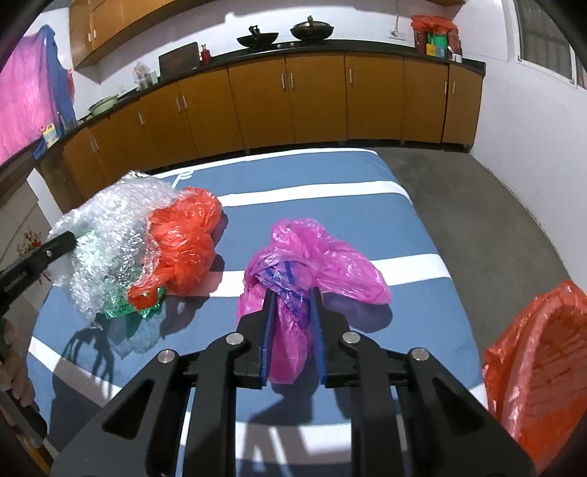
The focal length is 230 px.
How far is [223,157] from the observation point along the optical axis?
159.9 cm

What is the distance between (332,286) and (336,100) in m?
1.485

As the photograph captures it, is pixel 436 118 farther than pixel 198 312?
Yes

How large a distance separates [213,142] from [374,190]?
1531 mm

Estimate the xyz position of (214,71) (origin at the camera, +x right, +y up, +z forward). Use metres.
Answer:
(-0.514, 1.080, 1.107)

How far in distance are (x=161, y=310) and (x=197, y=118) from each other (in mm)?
1577

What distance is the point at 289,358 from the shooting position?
0.373ft

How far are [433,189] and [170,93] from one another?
5.952ft

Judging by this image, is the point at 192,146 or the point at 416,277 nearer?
the point at 416,277

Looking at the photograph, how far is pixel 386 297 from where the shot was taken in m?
0.141

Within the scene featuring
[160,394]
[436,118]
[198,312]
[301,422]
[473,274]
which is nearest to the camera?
[160,394]

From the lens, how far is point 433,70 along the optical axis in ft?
3.273

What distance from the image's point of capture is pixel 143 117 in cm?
125.9

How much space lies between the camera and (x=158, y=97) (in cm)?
117.3

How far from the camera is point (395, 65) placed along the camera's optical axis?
3.406ft

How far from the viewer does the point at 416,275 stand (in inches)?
6.94

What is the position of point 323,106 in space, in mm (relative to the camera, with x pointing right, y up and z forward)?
(196, 869, 1300)

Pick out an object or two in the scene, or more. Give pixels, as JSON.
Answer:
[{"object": "pink cloth", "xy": [26, 99]}]
